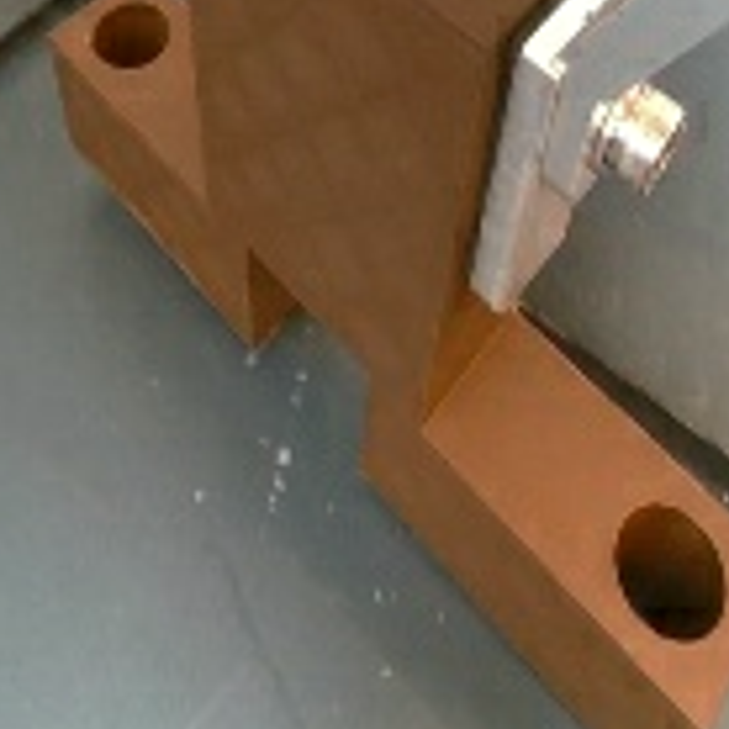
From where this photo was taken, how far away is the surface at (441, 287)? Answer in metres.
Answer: 0.140 metres.
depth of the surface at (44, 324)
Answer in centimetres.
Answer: 20.6 centimetres.
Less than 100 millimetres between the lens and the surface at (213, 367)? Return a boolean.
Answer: False
